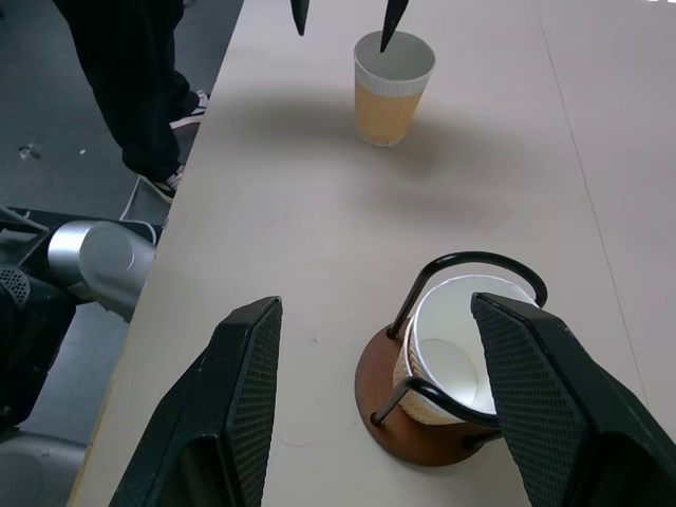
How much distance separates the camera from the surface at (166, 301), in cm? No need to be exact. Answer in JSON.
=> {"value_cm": 32}
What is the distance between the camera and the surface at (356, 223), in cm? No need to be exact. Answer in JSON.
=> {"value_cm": 38}
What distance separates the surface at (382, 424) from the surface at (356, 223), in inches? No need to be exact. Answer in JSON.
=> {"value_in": 7}
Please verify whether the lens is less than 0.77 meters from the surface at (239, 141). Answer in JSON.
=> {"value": true}
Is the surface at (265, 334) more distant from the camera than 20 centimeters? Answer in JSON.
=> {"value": false}
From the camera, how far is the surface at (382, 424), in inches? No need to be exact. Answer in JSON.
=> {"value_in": 11}
